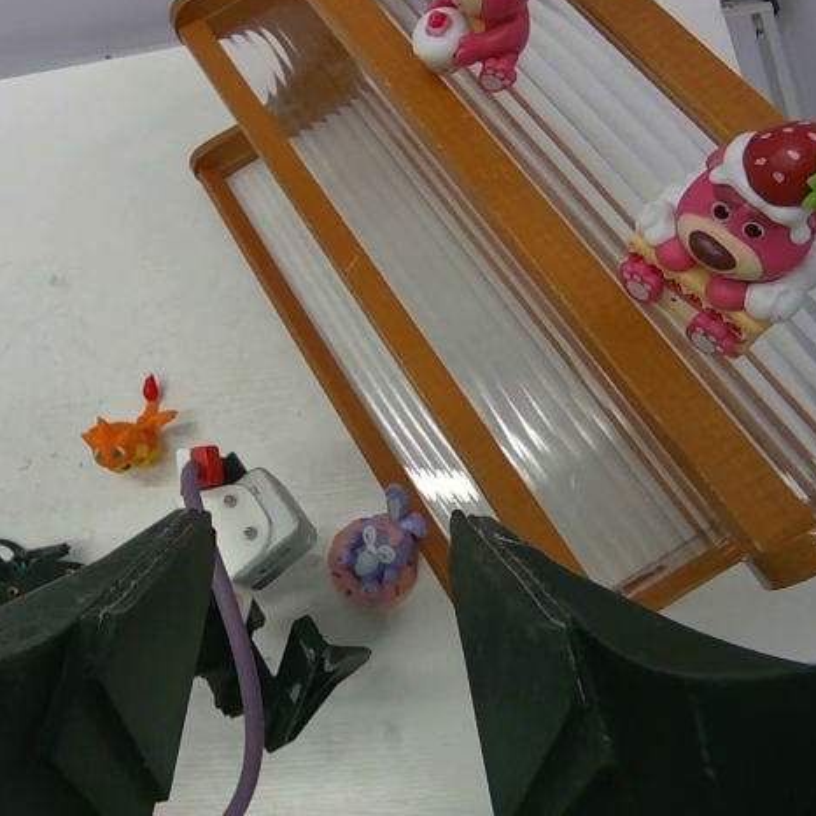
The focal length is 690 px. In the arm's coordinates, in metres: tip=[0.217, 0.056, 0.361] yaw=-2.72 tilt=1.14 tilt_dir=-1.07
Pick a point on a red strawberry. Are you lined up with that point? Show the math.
Red strawberry: at (783, 154)
Spot straight below the gripper: (411, 548)
Offset right in the picture ~ 0.111 m
Offset up in the picture ~ 0.076 m
Picture right, in the arm's axes = (cos(yaw), sin(yaw)) = (cos(-2.72), sin(-2.72)) = (-0.912, -0.409)
Picture up, in the arm's axes = (-sin(yaw), cos(yaw)) = (0.409, -0.912)
Move = offset right * picture right + offset up * picture up = 0.111 * (-0.912, -0.409) + 0.076 * (0.409, -0.912) = (-0.070, -0.115) m
New position = tip + move = (0.217, 0.056) + (-0.070, -0.115) = (0.147, -0.059) m
Length of the move = sqrt((-0.070)**2 + (-0.115)**2) = 0.135 m
Lined up (within 0.02 m)? 0.135 >= 0.02, so no
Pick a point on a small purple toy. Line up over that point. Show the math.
Small purple toy: at (372, 561)
Spot straight below the gripper: (411, 548)
Offset right in the picture ~ -0.026 m
Offset up in the picture ~ -0.009 m
Picture right, in the arm's axes = (cos(yaw), sin(yaw)) = (cos(-2.72), sin(-2.72)) = (-0.912, -0.409)
Picture up, in the arm's axes = (-sin(yaw), cos(yaw)) = (0.409, -0.912)
Move = offset right * picture right + offset up * picture up = -0.026 * (-0.912, -0.409) + (-0.009) * (0.409, -0.912) = (0.020, 0.019) m
New position = tip + move = (0.217, 0.056) + (0.020, 0.019) = (0.237, 0.075) m
Length of the move = sqrt(0.020**2 + 0.019**2) = 0.028 m
Already lined up (within 0.02 m)? 0.028 >= 0.02, so no
